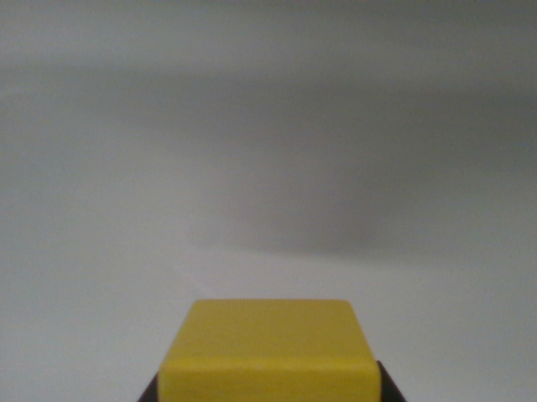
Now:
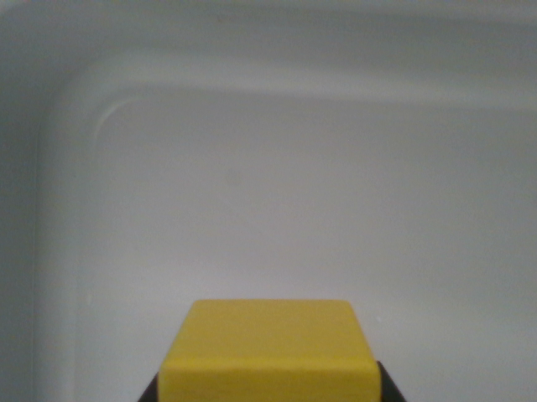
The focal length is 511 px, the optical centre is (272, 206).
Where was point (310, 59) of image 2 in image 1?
[347, 14]
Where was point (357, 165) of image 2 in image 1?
[431, 215]
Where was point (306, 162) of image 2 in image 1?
[336, 210]
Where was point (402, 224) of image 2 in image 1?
[515, 326]
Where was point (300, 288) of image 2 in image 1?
out of view
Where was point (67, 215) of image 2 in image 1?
out of view
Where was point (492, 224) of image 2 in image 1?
out of view
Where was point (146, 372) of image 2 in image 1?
out of view
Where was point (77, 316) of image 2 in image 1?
out of view
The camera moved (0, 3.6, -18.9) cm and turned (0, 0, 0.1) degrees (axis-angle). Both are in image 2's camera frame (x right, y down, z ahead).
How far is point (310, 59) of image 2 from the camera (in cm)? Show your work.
Match in image 1: (347, 14)
Lens distortion: small
With the camera's turn undone = (347, 14) rotated by (0, 0, -0.1) degrees = (347, 14)
Parallax in y = 14 - 59 = -45 px
Pixels from centre = 14 - 206 = -192 px
Depth = (focal length * move down - pixels from centre * move ahead) / parallax = (511 * 3.6 - (-192) * (-18.9)) / (-45) = (1839.6 - 3628.8) / (-45) = -1789.2 / (-45) = 39.8 cm
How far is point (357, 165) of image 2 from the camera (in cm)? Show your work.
Match in image 1: (431, 215)
Lens distortion: small
With the camera's turn undone = (431, 215) rotated by (0, 0, -0.1) degrees = (431, 215)
Parallax in x = 431 - 357 = 74 px
Pixels from centre = 431 - 272 = 159 px
Depth = (focal length * move right - pixels from centre * move ahead) / parallax = (511 * 0 - 159 * (-18.9)) / 74 = (0 - (-3005.1)) / 74 = 3005.1 / 74 = 40.6 cm
